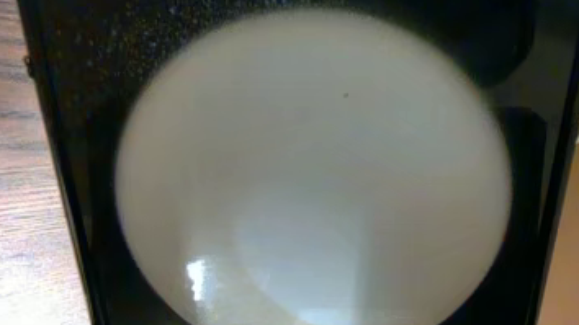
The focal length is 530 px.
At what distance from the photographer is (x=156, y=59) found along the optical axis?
0.069 m

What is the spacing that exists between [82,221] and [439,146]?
0.169 feet

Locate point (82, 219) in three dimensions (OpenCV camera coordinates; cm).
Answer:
(-3.0, 0.8, 7.8)

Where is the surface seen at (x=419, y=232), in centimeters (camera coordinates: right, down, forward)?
(1.9, 1.0, 7.5)

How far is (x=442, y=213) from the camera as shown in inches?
2.90

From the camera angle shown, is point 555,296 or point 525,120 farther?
point 555,296

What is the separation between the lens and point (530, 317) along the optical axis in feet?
0.263

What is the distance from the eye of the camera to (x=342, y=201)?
7.3 cm

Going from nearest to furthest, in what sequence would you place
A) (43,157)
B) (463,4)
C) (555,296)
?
(463,4)
(43,157)
(555,296)

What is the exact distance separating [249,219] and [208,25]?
26 mm

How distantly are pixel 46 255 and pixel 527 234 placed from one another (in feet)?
0.535

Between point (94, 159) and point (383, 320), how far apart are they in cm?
4.8

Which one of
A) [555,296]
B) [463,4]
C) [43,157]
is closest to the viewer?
[463,4]

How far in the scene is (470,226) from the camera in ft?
0.244

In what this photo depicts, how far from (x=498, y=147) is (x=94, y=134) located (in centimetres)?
5.4

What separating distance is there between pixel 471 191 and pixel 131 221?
4.8 centimetres

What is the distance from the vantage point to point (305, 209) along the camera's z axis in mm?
74

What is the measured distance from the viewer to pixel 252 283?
0.257 feet

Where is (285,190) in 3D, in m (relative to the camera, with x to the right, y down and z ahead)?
(0.000, 0.004, 0.073)

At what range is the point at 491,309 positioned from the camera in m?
0.080

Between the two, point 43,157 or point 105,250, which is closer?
point 105,250

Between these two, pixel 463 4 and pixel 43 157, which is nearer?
pixel 463 4

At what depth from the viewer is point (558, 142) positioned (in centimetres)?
6.8
